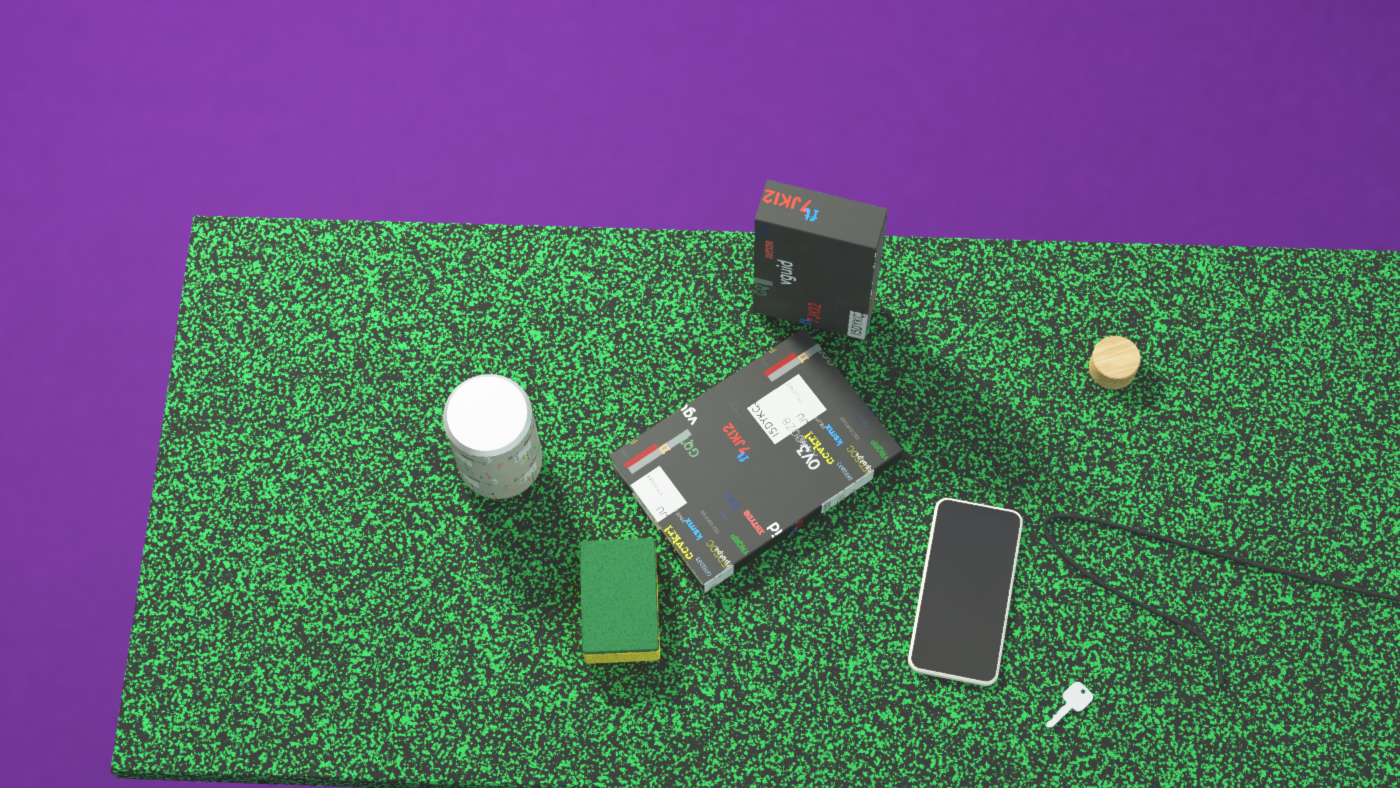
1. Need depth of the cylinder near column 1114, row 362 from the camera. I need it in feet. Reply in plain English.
6.1 ft or so.
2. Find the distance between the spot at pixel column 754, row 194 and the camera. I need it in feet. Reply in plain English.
It's roughly 9.0 ft from the lens.
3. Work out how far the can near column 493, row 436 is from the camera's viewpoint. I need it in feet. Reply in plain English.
5.7 ft, roughly.
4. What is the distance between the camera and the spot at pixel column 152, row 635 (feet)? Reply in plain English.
The depth is 5.9 ft.
